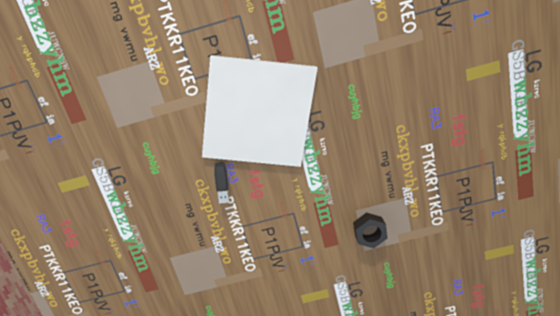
A straight line from the nut at (375, 236) to the tile at (257, 110) would be 15.5 centimeters long.
The nut at (375, 236) has a depth from the camera of 44.6 centimeters.
The range from the camera to the plug at (222, 181) is 40.8 centimeters.
Measured from the camera, the tile at (257, 110) is 39.7 centimeters away.
The distance between the lens and the spot at (368, 180) is 43.3 centimeters.
